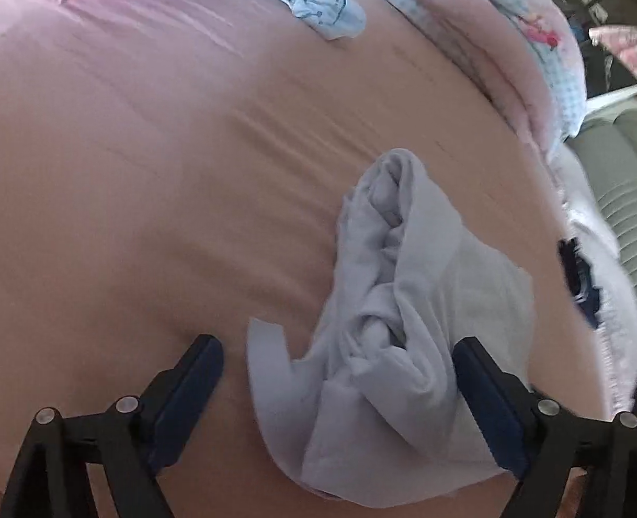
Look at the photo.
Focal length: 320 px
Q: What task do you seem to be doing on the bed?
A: Folding or tidying laundry
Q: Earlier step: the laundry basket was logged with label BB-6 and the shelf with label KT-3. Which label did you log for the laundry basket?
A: BB-6
Q: Guess how far the pink bed at (x=131, y=184) is from the lens. In centimeters, please.
A: 12.2 cm
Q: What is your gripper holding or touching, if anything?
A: The right finger is against the bundled white cloth, while the left finger is clear of it.
Q: Does the surface at (x=231, y=476) lie farther from the camera than the surface at (x=307, y=300)?
A: nope
Q: What's the as-the-crow-flies distance from the surface at (x=571, y=294) to the folded white garment at (x=408, y=310) in centimeters?
A: 50.6 cm
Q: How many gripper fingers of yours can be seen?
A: Two
Q: Looking at this photo, would you say the folded white garment at (x=408, y=310) is nearer to the camera than the surface at (x=95, y=69)?
A: yep
